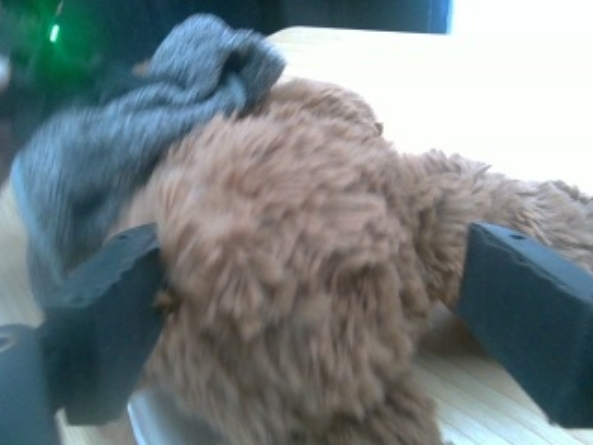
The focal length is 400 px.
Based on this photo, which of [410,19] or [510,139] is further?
[410,19]

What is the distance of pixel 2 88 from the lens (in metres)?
0.17

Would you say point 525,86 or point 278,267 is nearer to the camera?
point 278,267

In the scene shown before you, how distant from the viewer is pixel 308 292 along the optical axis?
0.09 m

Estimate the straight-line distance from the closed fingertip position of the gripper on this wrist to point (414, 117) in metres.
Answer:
0.29

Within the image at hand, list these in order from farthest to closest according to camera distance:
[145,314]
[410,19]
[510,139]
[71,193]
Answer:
[410,19], [510,139], [71,193], [145,314]

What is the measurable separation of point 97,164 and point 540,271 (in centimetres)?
15.5

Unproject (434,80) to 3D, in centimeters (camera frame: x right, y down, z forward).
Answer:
(13.8, -14.3, 41.0)

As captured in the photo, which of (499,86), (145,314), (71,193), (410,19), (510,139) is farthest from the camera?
(410,19)

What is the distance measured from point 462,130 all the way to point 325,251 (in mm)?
281

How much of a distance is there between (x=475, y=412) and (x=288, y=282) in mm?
127

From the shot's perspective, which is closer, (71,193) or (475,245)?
(475,245)

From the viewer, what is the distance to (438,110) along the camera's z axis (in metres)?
0.36

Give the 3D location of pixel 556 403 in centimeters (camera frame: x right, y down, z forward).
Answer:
(4.5, 3.1, 7.1)

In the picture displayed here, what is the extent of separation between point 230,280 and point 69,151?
0.12 m

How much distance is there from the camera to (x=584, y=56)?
387 mm

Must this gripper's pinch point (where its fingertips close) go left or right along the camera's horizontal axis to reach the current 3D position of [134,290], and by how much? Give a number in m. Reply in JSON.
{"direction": "left", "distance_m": 0.035}

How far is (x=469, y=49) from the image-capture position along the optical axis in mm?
455

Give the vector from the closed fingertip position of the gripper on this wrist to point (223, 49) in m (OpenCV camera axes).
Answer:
(-0.037, -0.083, 0.065)

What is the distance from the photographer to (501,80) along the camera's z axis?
38.1 centimetres

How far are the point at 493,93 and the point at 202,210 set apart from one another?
1.165 feet

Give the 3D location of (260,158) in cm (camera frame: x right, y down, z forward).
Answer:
(-0.9, -1.6, 10.0)

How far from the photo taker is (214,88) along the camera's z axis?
0.17 metres

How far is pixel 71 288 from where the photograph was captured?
67 millimetres

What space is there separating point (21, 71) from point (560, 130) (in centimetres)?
34.0

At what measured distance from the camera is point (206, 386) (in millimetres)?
90

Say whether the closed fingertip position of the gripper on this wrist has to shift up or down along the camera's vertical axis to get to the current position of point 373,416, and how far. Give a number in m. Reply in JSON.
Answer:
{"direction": "down", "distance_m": 0.039}
